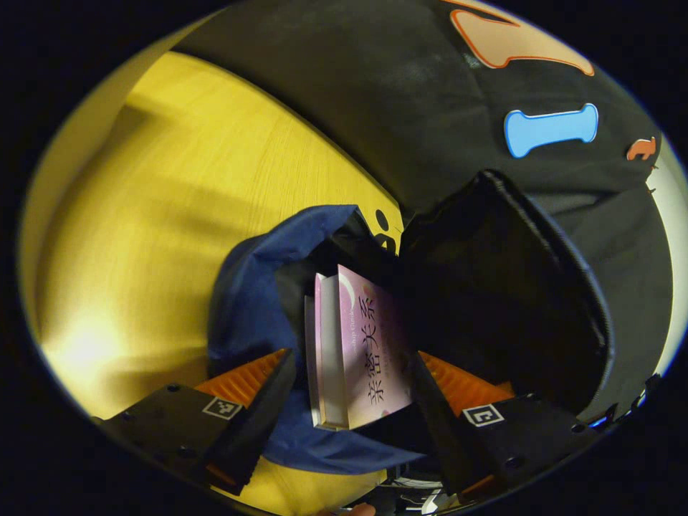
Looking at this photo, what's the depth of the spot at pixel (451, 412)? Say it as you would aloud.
seven centimetres
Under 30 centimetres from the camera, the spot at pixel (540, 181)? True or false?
false
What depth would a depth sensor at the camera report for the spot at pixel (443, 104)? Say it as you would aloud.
twenty-six centimetres
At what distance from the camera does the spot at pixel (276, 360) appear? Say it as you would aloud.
thirteen centimetres
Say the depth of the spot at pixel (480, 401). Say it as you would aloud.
seven centimetres
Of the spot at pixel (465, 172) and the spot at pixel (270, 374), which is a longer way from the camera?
the spot at pixel (465, 172)
